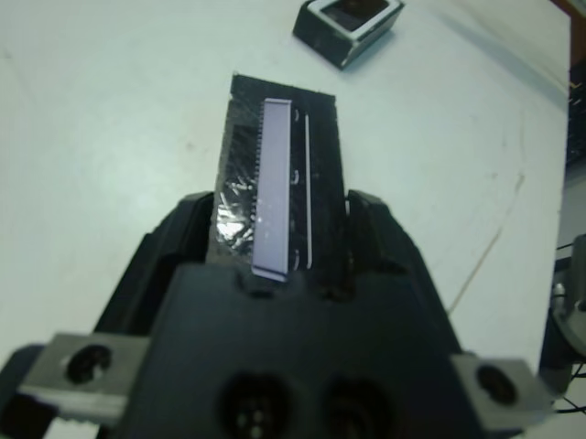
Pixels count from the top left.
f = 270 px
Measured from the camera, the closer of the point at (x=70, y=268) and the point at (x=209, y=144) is the point at (x=70, y=268).
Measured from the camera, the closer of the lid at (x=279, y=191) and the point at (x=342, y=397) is the point at (x=342, y=397).
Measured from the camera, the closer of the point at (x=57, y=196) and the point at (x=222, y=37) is the point at (x=57, y=196).
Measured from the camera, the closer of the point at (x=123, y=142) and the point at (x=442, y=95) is the point at (x=123, y=142).
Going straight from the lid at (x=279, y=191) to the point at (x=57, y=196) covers 0.10 m.
